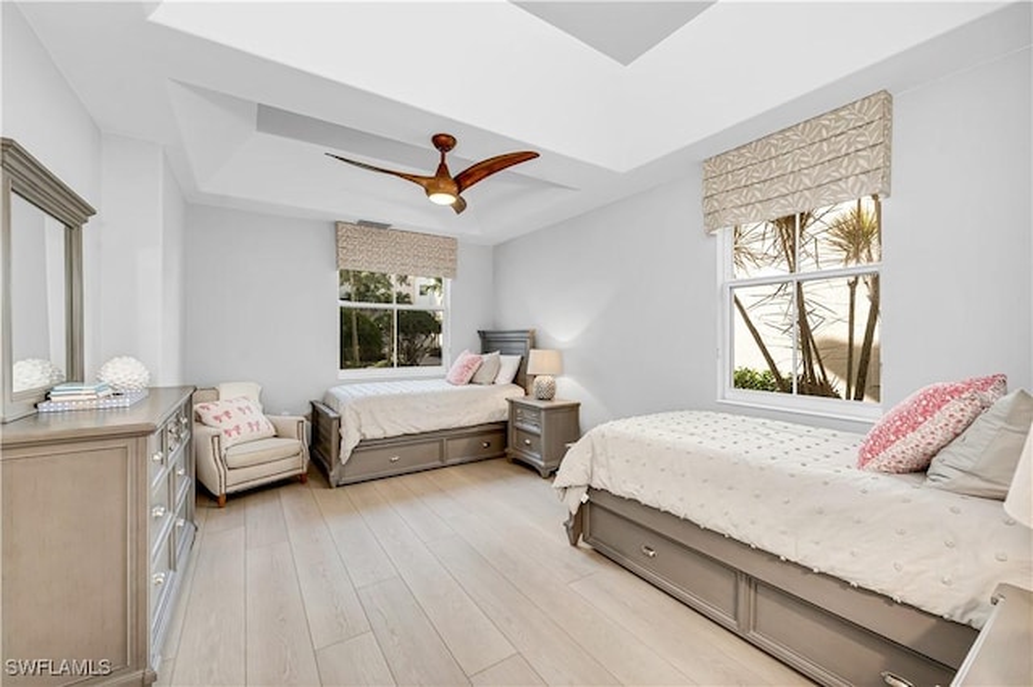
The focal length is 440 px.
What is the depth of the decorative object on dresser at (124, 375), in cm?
229.3
